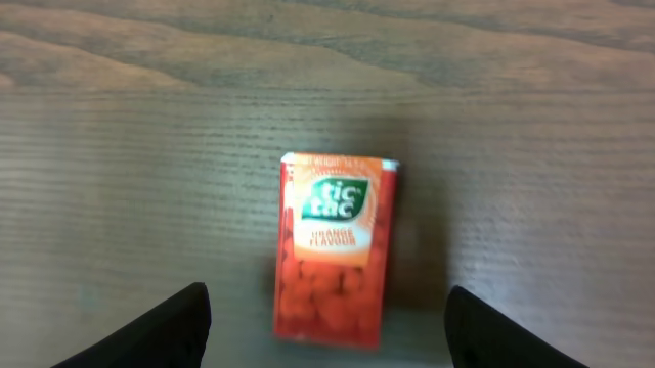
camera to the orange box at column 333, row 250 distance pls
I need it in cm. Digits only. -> 11.0
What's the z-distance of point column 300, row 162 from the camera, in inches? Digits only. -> 4.4
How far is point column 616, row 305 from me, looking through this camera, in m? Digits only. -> 0.115
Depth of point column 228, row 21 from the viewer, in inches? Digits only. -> 5.0
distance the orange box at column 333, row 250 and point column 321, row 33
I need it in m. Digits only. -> 0.080
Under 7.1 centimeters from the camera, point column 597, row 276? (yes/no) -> No
